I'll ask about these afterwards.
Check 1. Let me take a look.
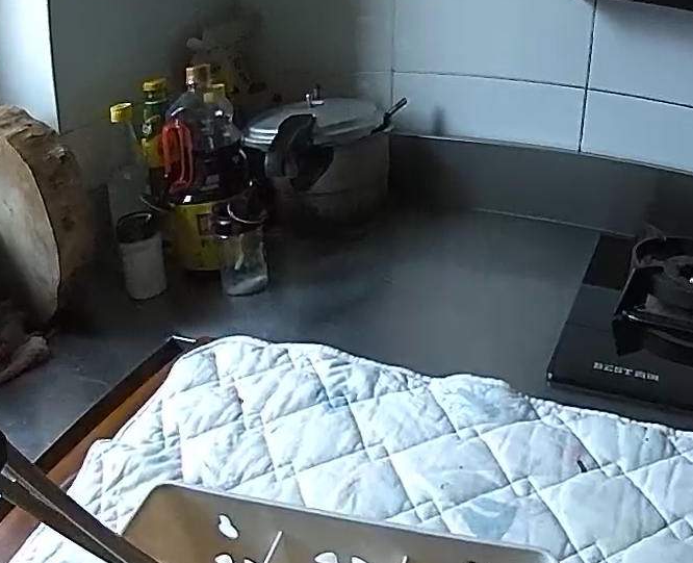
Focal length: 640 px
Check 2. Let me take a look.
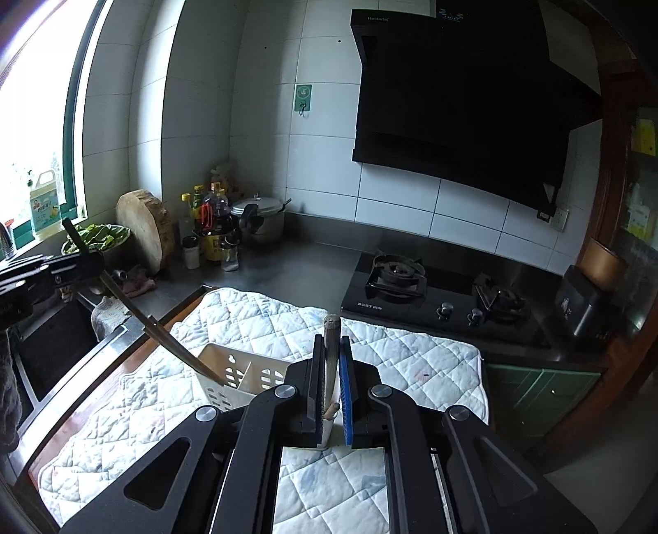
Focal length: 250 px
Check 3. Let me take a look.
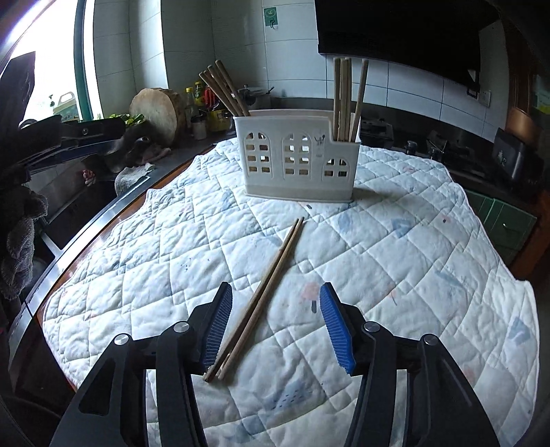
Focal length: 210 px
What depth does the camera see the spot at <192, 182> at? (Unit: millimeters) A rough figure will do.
440 mm
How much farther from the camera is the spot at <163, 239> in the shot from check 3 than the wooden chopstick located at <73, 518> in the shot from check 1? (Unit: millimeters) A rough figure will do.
68 mm
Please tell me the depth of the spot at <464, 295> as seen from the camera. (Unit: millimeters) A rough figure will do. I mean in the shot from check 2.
840 mm
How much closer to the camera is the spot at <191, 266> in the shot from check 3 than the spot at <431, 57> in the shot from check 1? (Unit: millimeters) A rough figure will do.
770 mm
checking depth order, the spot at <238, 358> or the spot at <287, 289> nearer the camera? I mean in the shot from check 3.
The spot at <238, 358>
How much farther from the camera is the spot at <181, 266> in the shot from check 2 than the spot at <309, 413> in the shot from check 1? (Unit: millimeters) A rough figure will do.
254 mm
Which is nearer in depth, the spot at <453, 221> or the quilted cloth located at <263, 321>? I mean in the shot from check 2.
The quilted cloth located at <263, 321>
